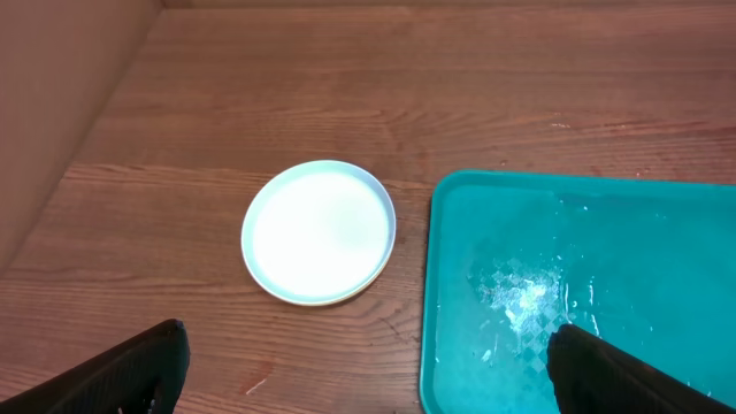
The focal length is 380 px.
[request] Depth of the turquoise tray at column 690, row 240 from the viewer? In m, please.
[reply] Around 0.421 m
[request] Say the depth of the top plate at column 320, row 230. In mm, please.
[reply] Around 464 mm
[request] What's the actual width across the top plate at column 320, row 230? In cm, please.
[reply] Around 18.5 cm
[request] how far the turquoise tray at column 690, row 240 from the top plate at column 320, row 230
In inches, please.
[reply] Around 16.9 in
